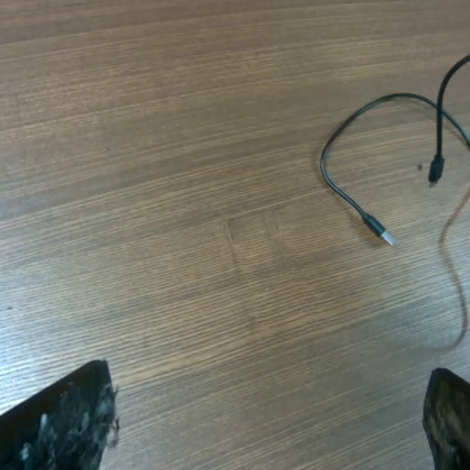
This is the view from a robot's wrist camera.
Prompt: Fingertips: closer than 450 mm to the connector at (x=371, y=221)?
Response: Yes.

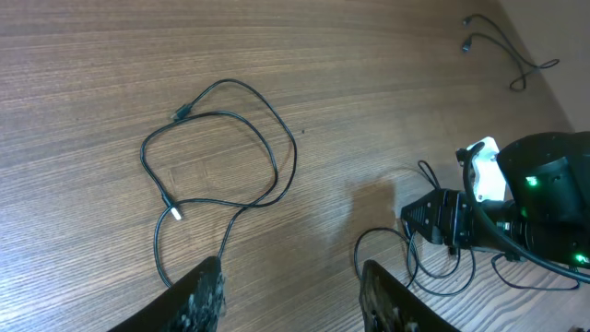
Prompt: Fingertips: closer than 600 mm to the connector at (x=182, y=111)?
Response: Yes.

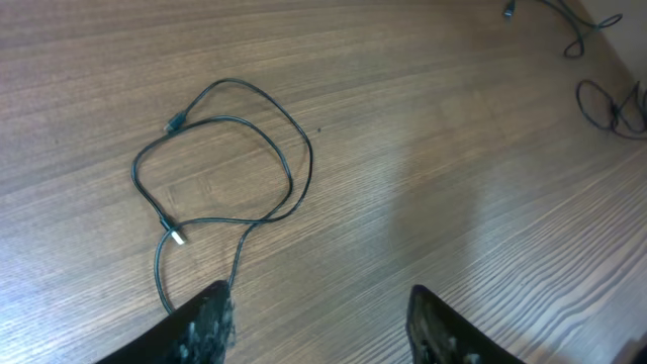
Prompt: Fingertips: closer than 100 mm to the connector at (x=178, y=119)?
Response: No.

